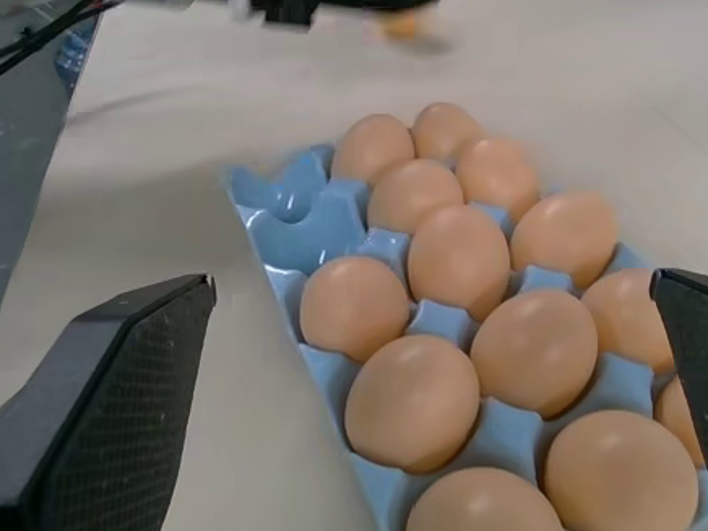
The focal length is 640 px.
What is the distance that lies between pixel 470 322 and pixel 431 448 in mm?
55

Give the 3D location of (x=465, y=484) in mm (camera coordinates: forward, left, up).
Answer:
(178, -30, -60)

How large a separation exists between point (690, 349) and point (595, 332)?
12.5 cm

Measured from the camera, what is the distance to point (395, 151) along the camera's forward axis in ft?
1.061

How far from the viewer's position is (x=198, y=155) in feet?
1.328

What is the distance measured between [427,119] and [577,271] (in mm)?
130

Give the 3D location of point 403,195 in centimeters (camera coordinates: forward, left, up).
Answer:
(27.1, -2.1, 3.0)

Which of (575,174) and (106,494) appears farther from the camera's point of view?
(575,174)

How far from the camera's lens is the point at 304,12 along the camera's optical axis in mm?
357

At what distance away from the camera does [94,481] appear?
6.5 centimetres

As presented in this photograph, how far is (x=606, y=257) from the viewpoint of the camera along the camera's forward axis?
255mm

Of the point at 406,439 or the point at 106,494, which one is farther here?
the point at 406,439

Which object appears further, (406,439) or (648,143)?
(648,143)

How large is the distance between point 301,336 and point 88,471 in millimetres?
179

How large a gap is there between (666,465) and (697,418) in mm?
101

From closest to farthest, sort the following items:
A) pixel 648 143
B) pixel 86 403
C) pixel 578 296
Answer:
pixel 86 403
pixel 578 296
pixel 648 143

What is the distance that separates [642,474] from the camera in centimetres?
17.6

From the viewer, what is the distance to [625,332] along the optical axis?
0.220 meters

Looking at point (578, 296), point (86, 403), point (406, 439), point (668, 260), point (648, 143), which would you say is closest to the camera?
point (86, 403)

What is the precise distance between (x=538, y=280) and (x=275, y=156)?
213 mm

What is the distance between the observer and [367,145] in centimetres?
32.4

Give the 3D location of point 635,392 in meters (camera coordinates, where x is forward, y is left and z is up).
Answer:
(0.205, -0.091, -0.041)

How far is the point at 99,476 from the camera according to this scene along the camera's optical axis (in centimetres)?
6.7
